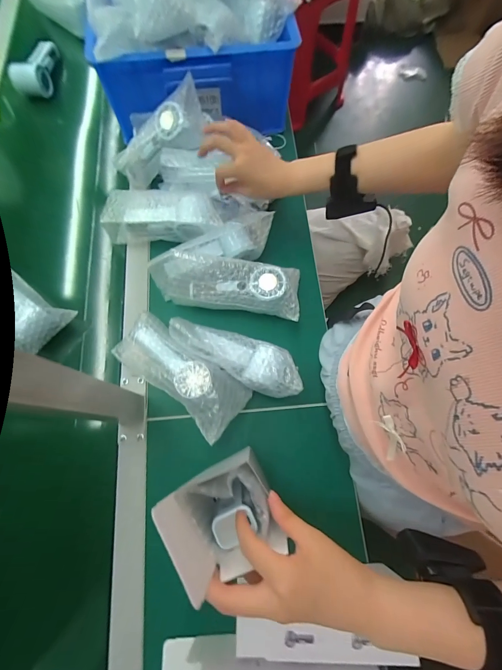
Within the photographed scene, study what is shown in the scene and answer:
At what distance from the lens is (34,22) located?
0.738 metres

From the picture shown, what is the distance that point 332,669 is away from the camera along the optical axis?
0.332m

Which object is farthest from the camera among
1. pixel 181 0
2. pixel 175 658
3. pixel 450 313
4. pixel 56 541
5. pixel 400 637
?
pixel 56 541

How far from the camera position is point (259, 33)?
1.719 ft

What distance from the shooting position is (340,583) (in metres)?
0.234

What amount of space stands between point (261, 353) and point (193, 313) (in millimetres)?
162

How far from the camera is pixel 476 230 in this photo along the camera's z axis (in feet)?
0.557

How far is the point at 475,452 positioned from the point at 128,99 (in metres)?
0.682

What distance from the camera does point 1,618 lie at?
489 mm

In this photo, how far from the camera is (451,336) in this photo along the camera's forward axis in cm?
18.4

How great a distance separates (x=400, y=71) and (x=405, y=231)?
5.273 ft

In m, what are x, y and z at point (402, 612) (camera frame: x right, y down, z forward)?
(0.110, 0.202, 0.230)

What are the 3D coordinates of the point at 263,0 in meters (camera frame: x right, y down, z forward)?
(0.020, -0.543, 0.497)

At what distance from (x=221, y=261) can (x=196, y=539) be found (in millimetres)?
344

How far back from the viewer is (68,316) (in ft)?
1.612

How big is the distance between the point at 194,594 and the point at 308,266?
46.1 centimetres

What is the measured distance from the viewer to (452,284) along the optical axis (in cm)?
18.4

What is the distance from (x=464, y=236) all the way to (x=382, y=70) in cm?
254.8

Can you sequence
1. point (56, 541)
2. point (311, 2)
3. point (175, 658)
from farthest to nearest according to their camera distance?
point (311, 2), point (56, 541), point (175, 658)

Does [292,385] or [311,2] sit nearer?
[292,385]

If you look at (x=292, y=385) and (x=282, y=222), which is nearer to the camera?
(x=292, y=385)

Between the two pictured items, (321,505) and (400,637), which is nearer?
(400,637)

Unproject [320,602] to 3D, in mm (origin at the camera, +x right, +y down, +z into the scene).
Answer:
(51, 195, 230)
